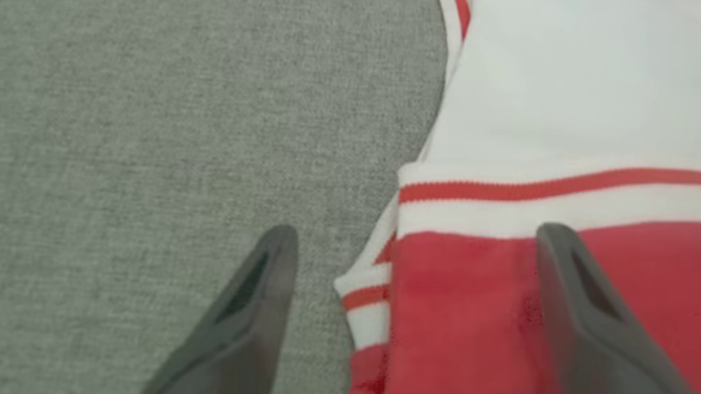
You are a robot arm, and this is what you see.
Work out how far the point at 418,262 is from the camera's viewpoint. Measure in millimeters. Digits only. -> 119
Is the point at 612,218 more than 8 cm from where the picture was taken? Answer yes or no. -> Yes.
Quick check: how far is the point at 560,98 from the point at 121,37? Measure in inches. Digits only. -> 4.8
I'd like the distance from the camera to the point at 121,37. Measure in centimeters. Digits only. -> 17.2
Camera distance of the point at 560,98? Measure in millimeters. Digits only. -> 151
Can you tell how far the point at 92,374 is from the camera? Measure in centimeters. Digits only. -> 11.5
